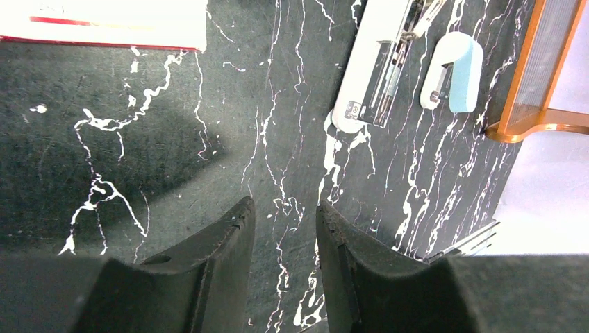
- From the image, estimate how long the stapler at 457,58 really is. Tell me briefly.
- close to 5.8 centimetres
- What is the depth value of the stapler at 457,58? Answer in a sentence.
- Its depth is about 25.2 centimetres.
